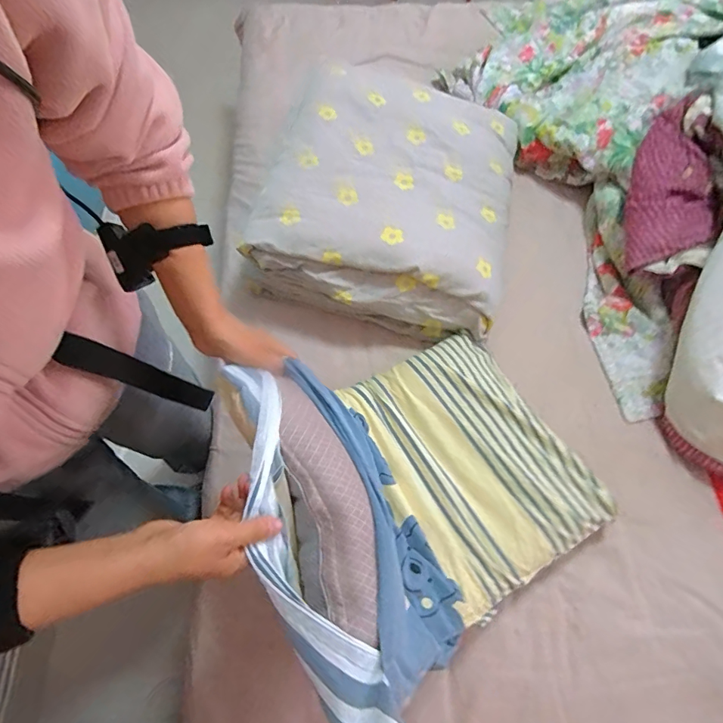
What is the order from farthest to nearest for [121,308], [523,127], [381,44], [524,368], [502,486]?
[381,44]
[523,127]
[524,368]
[502,486]
[121,308]

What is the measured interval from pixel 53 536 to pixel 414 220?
725mm

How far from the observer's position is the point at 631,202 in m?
0.926

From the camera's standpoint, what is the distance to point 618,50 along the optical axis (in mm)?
1248

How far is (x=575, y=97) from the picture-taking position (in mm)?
1130

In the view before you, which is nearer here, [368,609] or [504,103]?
[368,609]

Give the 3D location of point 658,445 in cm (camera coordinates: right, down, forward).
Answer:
(57.2, 16.3, 85.0)

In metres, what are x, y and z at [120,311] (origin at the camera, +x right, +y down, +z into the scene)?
(-0.283, -0.058, 0.517)

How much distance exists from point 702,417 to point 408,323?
551mm

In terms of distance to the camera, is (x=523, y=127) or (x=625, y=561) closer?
(x=625, y=561)

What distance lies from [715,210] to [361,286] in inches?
28.00

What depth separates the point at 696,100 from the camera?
3.176 ft

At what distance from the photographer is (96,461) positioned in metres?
0.618

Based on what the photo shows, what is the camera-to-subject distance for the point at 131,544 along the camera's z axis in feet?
1.143

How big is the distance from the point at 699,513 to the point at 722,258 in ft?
1.497

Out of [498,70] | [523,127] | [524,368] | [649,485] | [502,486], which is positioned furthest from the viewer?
[498,70]

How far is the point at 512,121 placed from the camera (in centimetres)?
110.9

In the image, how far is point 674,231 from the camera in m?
0.864

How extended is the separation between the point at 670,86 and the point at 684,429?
2.913 feet

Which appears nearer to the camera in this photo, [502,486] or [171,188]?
[171,188]

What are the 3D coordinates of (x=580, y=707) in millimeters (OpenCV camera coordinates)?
(335, 529, 674)

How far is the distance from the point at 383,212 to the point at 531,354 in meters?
0.470

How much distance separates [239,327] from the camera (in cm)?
48.1
